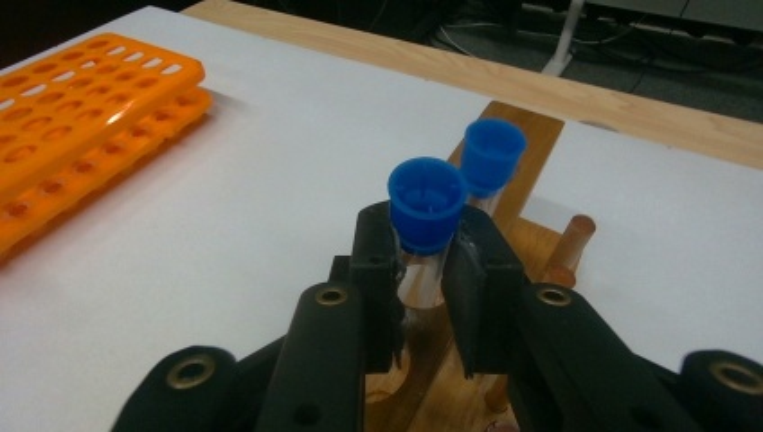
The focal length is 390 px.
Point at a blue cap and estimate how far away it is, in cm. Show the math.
Position in the image: (493, 139)
Edges: (486, 196), (498, 120)
Size in the image = √((498 − 486)² + (196 − 120)²) = 77 px
Real size ≈ 1.9 cm
Distance = focal length × real size ÷ size in the image = 390 × 1.9 ÷ 77 = 9.6 cm
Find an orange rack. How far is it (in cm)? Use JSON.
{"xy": [107, 98], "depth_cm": 27.1}
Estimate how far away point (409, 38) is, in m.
1.59
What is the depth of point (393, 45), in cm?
45.1
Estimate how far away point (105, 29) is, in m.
0.46
